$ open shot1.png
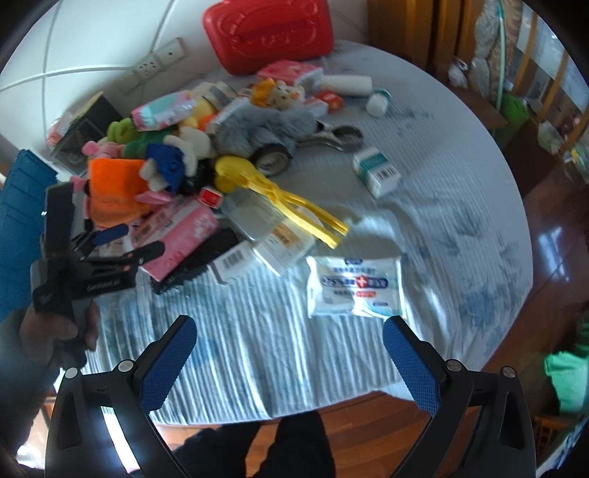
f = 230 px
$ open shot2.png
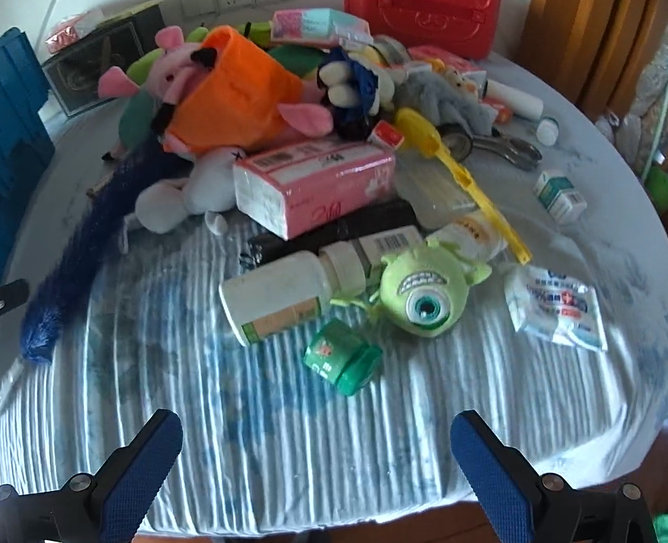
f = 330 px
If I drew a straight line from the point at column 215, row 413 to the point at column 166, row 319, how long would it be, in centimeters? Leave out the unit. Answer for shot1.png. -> 15.5
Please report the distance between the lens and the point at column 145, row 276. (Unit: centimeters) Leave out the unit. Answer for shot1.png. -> 31.1
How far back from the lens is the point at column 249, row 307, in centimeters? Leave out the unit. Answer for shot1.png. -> 26.8
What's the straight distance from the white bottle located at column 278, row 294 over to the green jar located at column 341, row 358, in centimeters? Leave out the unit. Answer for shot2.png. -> 5.7
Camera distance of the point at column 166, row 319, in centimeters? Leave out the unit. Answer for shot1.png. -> 28.2
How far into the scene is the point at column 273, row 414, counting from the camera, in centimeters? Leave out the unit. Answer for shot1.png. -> 21.2
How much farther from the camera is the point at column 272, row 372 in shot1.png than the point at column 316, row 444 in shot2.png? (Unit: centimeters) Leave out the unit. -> 4.1
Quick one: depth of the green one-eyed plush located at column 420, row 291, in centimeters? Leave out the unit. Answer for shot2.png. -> 20.5
